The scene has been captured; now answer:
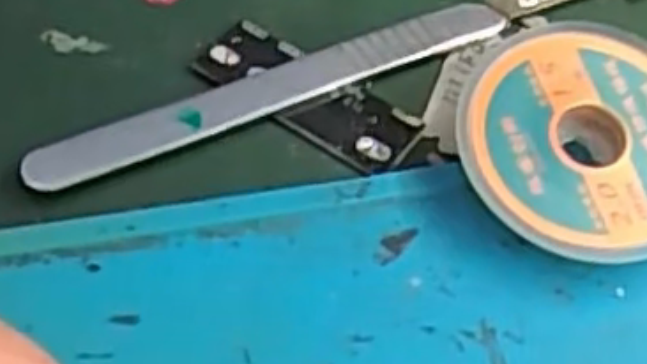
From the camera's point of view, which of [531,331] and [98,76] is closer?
[531,331]

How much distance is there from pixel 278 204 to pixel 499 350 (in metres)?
0.045

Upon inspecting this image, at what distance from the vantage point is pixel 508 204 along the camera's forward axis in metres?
0.183

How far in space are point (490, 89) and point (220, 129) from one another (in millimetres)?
49

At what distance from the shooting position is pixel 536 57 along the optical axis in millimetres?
195

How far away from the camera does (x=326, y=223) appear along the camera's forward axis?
19.1 centimetres

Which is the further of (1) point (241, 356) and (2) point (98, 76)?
(2) point (98, 76)

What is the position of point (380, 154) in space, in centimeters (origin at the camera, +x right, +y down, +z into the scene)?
(1.1, -0.5, 20.3)

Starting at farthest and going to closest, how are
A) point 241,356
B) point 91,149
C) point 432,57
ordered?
point 432,57 → point 91,149 → point 241,356

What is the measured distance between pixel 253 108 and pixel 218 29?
0.023m

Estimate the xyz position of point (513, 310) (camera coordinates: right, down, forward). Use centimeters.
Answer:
(3.1, 2.1, 18.3)

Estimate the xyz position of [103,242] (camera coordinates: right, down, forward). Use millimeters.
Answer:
(-36, 10, 186)

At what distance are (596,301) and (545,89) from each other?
0.037 m

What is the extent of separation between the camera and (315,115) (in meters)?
0.206

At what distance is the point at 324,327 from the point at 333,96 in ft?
0.163

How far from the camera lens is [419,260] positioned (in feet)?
0.616

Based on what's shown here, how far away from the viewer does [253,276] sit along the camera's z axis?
184 mm

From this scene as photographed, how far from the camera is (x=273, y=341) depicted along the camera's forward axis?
0.581 feet

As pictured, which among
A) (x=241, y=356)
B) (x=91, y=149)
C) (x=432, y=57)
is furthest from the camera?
(x=432, y=57)

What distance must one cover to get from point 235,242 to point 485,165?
0.143 ft

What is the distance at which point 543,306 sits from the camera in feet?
0.602

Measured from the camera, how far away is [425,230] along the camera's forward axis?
191 mm
